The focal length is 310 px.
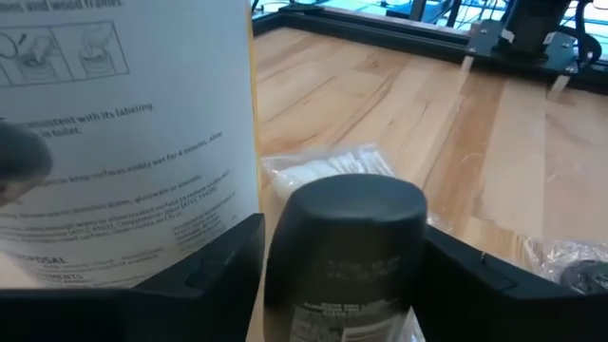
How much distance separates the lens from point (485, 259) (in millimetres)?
71

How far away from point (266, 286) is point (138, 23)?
0.072 m

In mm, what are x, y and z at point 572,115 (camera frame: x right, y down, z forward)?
(281, -62, 321)

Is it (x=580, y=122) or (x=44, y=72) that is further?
(x=580, y=122)

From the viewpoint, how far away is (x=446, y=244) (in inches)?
3.12

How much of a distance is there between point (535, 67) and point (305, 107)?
0.290 meters

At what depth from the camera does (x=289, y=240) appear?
0.248 ft

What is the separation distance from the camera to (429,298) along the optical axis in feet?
0.268

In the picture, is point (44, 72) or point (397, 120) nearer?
point (44, 72)

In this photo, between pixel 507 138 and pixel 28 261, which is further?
pixel 507 138

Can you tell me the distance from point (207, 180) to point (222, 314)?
4.7cm

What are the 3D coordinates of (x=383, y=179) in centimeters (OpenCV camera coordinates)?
(2.1, 0.1, 8.4)

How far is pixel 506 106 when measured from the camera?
33.3 cm

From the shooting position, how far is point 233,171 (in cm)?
11.0

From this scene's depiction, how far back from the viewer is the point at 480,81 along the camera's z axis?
1.255 ft

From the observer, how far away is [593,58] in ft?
1.217

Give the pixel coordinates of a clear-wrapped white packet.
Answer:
[318,171]

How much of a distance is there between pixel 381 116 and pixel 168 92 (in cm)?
25.9
